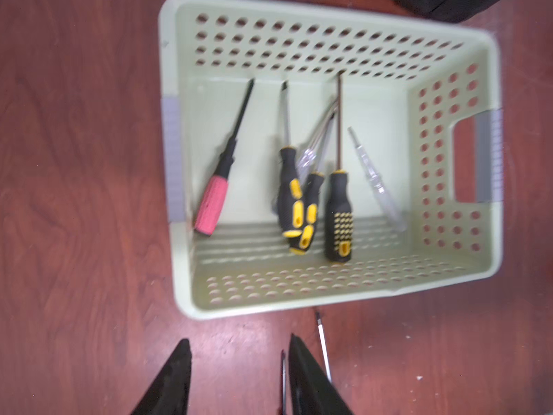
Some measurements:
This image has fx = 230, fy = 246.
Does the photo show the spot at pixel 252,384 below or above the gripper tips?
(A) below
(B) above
A
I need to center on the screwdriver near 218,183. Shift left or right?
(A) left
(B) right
A
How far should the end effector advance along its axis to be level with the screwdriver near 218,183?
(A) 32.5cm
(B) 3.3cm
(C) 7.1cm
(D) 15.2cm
D
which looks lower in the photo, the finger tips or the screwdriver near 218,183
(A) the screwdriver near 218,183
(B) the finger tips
B
